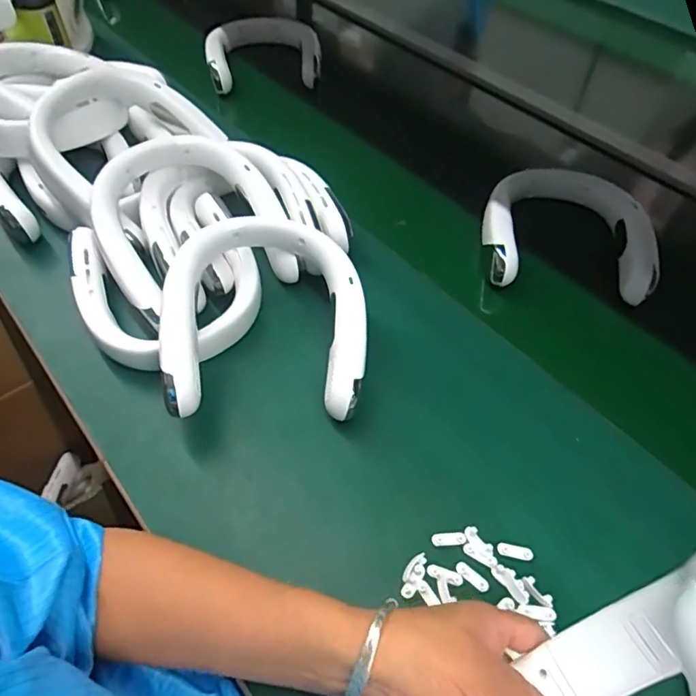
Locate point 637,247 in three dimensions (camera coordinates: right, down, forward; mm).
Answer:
(341, -118, 613)

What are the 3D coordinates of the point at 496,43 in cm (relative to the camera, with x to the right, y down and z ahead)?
(52.3, -107.2, 183.1)

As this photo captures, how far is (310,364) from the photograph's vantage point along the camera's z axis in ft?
1.73

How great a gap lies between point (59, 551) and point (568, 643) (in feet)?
1.00

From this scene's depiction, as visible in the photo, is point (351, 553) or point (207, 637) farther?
point (351, 553)

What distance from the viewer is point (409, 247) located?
2.185ft

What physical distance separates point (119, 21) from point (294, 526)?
46.72 inches

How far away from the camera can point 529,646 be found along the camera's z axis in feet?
1.07

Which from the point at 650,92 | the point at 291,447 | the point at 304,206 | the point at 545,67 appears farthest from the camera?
the point at 545,67

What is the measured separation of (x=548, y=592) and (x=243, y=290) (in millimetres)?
391

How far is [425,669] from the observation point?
281mm

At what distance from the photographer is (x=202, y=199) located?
607mm

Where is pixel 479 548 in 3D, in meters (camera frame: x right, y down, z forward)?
(0.108, 0.165, 0.428)

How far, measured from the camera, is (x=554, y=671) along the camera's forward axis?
12.30 inches

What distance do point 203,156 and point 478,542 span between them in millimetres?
491

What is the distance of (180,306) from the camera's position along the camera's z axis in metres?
0.48

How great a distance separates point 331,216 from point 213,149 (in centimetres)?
14.8

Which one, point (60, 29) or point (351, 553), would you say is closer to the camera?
point (351, 553)

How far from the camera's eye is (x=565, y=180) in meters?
0.67

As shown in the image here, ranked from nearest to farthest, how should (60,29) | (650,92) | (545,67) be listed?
(60,29)
(650,92)
(545,67)

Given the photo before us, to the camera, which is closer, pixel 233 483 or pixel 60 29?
pixel 233 483

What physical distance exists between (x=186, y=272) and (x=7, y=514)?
26.0 cm

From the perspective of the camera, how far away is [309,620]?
0.995 feet
